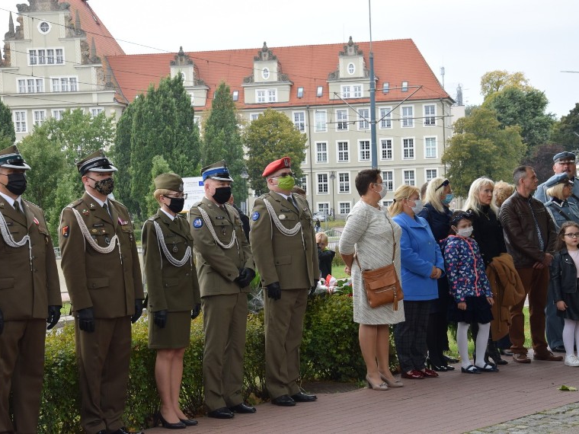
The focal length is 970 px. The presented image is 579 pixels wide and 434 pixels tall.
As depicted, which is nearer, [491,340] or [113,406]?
[113,406]

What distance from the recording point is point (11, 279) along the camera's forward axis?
6828mm

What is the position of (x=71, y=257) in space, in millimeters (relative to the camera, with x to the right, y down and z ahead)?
(-1649, 308, 7355)

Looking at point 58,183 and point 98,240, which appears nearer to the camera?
point 98,240

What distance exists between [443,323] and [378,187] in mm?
2053

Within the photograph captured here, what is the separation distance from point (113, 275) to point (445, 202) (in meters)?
4.75

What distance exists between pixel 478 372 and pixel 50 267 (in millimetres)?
5204

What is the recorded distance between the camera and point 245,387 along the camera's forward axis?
30.2ft

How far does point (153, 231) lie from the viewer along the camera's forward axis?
8.12 meters

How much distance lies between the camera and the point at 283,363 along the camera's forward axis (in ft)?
29.6

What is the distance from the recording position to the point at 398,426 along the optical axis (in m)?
7.83

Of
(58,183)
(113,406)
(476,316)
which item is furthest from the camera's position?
(58,183)

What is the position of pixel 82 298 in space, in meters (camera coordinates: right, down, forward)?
(-1.55, 0.61, 7.30)

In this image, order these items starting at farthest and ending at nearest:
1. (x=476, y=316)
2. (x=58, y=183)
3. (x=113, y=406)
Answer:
(x=58, y=183), (x=476, y=316), (x=113, y=406)

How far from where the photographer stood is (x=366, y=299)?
9.63 meters

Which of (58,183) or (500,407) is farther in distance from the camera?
(58,183)

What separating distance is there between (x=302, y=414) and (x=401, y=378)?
2.07m

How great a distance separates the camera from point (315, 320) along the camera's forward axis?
993 centimetres

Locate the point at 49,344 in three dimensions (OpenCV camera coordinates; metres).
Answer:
(-1.88, 1.00, 7.63)

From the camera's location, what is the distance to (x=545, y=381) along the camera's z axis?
9898mm

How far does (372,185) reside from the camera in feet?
32.0

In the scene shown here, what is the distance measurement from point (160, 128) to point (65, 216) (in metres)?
67.4

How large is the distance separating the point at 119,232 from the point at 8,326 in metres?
1.29
